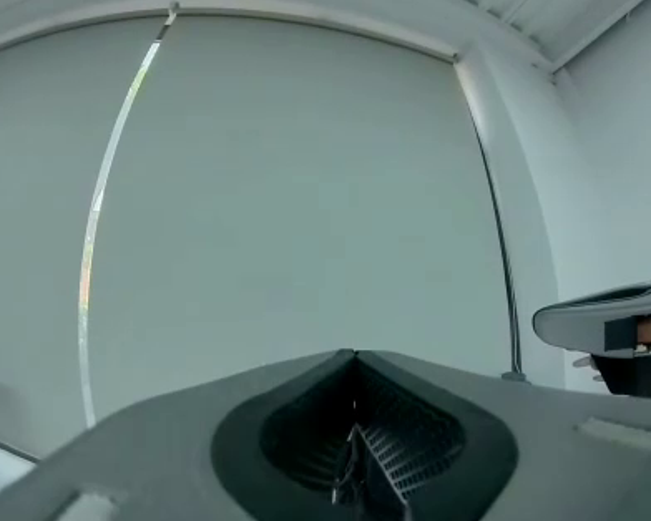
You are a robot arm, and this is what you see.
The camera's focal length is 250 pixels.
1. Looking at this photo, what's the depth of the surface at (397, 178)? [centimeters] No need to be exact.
99 centimeters.
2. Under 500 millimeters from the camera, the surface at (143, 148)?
no
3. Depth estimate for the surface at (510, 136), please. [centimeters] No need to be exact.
Estimated at 100 centimeters.
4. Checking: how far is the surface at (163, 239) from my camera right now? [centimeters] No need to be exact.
Depth: 75 centimeters.
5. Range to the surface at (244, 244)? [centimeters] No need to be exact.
I'd say 81 centimeters.
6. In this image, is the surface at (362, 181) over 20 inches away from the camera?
yes
